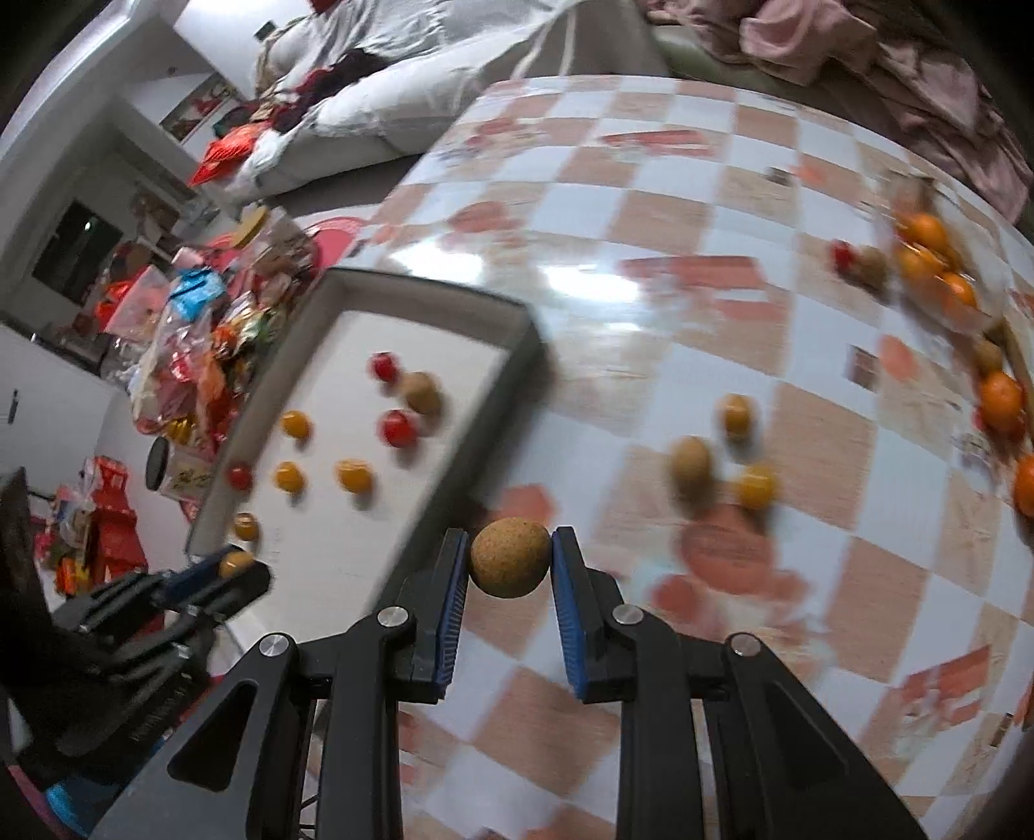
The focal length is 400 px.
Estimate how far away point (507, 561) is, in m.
0.105
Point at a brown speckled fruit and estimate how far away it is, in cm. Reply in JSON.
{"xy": [509, 566], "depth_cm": 10.5}
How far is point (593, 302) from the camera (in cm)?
22.9
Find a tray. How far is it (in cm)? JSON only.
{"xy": [524, 336], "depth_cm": 20.6}
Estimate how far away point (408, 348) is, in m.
0.268
